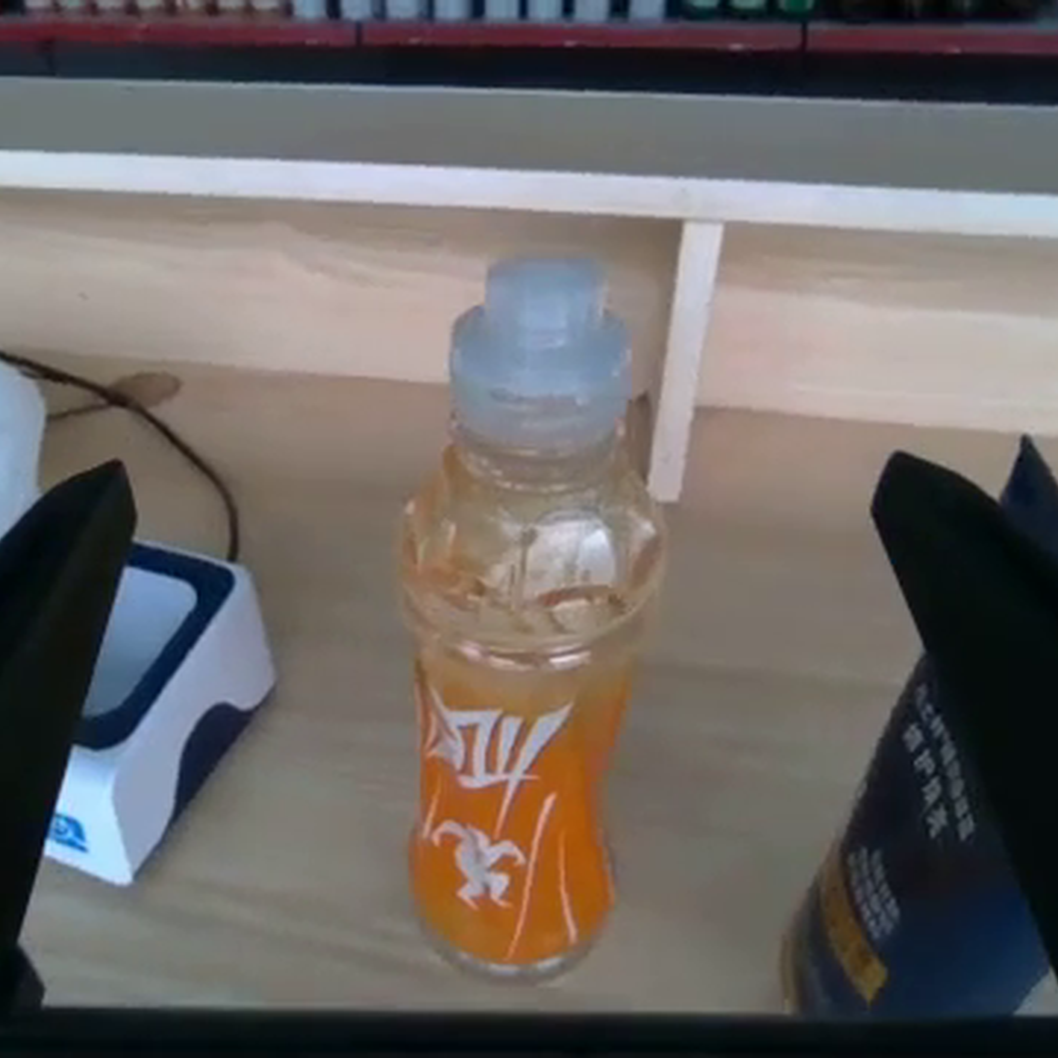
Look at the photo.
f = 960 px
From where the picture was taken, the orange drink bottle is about 24.5 cm away.
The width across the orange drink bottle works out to 5.8 cm.
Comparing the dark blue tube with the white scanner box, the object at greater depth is the white scanner box.
